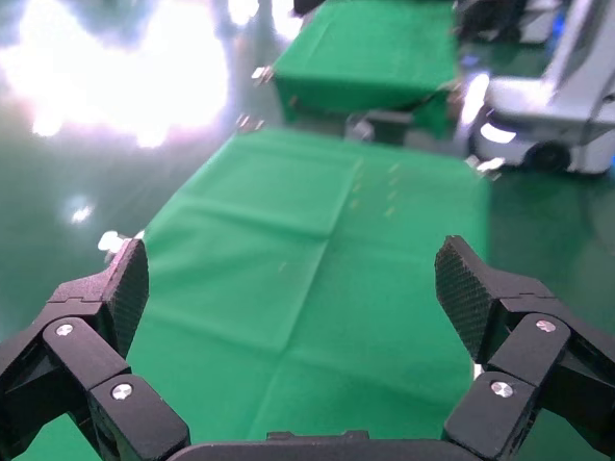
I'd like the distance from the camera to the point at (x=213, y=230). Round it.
about 82cm
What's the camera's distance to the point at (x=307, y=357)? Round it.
about 63cm
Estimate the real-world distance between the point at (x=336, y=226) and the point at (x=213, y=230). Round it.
about 23cm
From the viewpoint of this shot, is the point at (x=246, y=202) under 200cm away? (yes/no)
yes
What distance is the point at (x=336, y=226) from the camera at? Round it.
about 88cm
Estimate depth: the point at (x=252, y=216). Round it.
about 87cm
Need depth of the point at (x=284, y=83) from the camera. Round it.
about 151cm
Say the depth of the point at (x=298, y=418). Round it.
about 56cm
